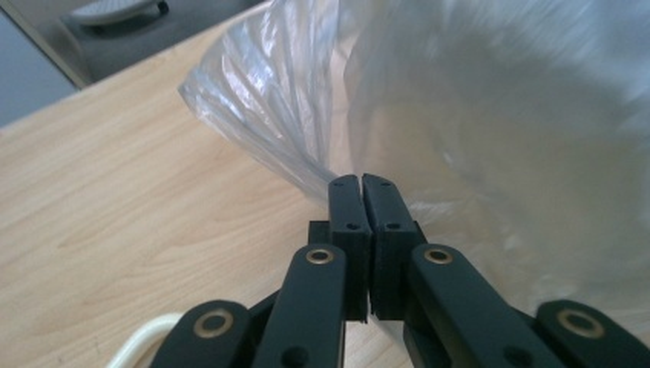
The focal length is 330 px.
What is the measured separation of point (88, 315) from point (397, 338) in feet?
0.611

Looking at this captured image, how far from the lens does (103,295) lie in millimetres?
209

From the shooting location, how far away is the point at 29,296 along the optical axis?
0.215 meters

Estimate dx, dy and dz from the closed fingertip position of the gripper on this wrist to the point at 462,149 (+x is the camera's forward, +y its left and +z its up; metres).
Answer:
(0.108, -0.081, 0.030)

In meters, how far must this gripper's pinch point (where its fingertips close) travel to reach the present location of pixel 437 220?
0.113

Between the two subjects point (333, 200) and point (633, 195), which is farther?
point (633, 195)

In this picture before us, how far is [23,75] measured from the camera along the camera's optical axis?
3.656ft

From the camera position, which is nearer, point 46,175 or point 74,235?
point 74,235

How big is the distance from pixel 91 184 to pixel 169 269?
11.5cm

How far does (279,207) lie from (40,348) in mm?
162

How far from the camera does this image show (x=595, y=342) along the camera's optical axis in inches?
2.07

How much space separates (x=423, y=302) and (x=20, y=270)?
0.283 metres

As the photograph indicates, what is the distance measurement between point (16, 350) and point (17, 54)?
1304 mm

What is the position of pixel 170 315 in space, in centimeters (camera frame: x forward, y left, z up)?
(18.6, 8.7, -7.4)

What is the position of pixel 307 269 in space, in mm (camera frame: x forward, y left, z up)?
(70, 4, -18)

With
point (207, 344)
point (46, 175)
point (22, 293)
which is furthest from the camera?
point (46, 175)

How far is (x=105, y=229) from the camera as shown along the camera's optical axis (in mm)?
238

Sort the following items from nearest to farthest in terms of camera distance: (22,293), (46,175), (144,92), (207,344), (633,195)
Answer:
1. (207,344)
2. (633,195)
3. (22,293)
4. (46,175)
5. (144,92)

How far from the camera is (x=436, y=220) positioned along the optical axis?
0.208 m

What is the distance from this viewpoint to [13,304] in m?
0.214

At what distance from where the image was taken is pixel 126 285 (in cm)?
21.0

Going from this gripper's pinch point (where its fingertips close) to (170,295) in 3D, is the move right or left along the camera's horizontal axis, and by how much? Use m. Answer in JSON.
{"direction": "left", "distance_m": 0.105}

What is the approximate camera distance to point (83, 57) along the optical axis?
151.4 centimetres

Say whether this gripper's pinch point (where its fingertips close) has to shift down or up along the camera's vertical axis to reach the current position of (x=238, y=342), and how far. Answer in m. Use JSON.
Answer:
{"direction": "down", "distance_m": 0.018}

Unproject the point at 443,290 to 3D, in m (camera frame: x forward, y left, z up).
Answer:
(0.062, -0.022, -0.020)

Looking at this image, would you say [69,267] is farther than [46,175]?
No

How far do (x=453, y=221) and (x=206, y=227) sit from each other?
6.39 inches
